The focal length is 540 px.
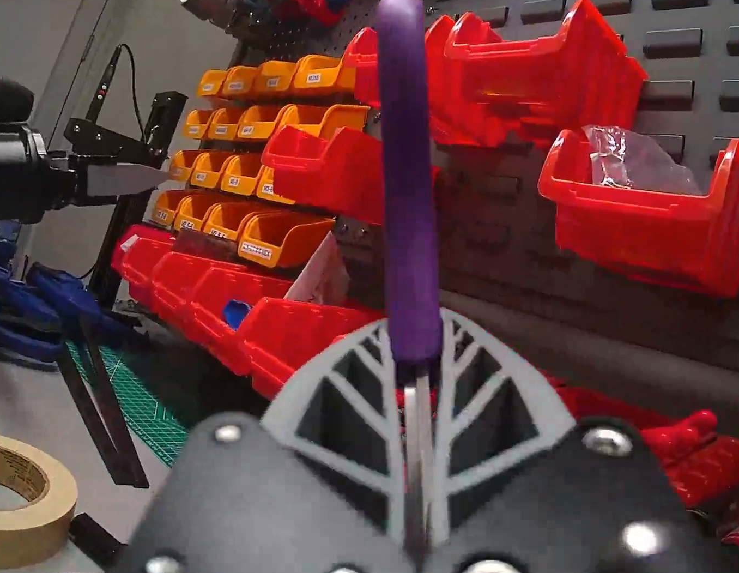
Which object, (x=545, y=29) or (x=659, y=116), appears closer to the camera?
(x=659, y=116)

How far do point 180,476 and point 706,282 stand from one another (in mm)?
302

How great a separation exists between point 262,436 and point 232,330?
39.6 centimetres

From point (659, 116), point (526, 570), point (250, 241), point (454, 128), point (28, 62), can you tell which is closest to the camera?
point (526, 570)

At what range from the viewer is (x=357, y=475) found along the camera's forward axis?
8.0 centimetres

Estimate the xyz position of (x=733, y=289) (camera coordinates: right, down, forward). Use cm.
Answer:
(24.2, 0.9, 32.9)

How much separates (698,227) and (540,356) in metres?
0.24

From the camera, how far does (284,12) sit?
2.623 feet

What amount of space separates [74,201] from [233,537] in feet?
1.34

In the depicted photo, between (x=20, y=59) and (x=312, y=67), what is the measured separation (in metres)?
1.97

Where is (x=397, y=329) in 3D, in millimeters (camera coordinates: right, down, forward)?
(5, 10, 115)

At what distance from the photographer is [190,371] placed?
0.72 m

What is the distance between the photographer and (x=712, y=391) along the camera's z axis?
36.6cm

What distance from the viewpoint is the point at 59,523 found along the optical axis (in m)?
0.29

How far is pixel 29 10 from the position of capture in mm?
1939

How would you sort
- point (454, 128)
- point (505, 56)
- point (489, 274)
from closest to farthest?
1. point (505, 56)
2. point (454, 128)
3. point (489, 274)

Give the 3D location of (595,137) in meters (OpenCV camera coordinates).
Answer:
(0.143, -0.091, 0.315)

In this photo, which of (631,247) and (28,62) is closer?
(631,247)

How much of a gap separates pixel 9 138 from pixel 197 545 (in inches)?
17.27

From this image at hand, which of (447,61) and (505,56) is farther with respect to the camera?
(447,61)

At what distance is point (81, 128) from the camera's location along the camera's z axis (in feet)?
2.42

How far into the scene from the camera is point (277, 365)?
0.41m

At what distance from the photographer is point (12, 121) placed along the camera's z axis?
40.3 centimetres
